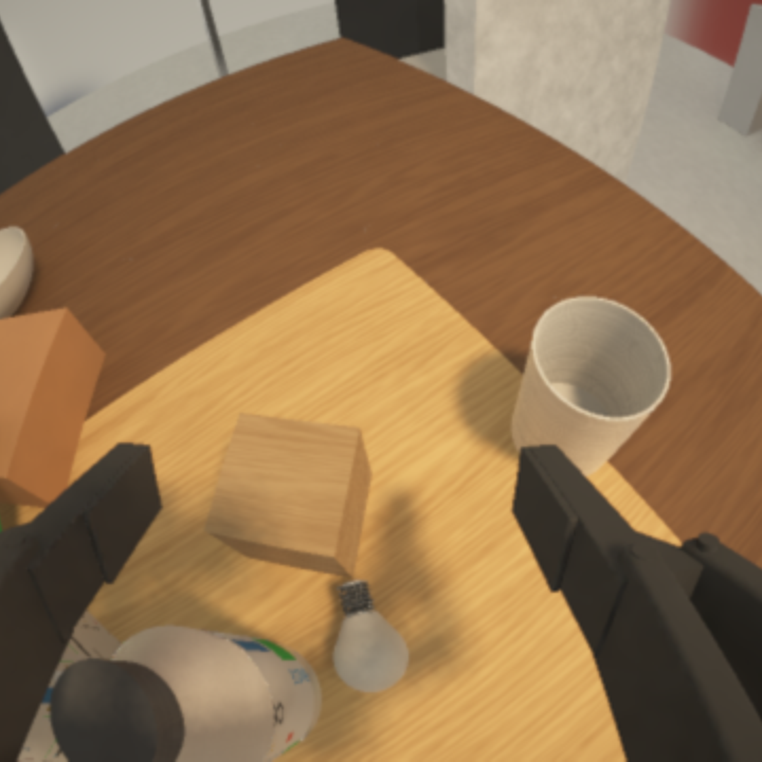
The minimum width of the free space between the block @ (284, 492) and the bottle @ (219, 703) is 1.4 inches.
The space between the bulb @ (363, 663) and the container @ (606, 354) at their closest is 3.6 inches.
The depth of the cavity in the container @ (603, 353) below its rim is 2.5 inches.
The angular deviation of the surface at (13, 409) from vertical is 89 deg.
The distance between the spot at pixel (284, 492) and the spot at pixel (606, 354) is 6.1 inches.
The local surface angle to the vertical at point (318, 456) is 90 deg.
